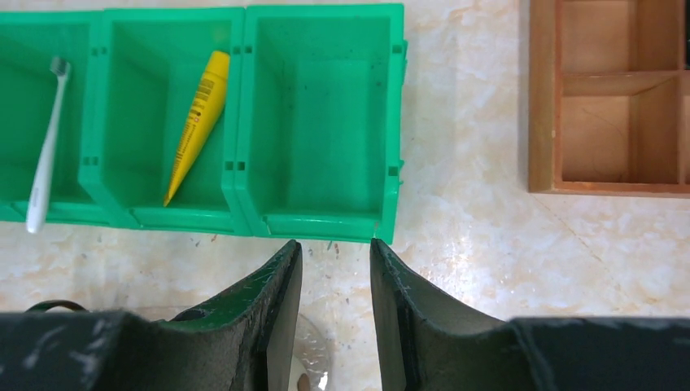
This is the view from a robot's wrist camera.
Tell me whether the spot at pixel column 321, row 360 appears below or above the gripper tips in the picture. below
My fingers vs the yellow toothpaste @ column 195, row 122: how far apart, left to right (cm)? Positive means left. 12.9
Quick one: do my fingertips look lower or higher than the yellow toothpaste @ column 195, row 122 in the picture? lower
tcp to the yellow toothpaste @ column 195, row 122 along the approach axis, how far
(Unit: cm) 17.4
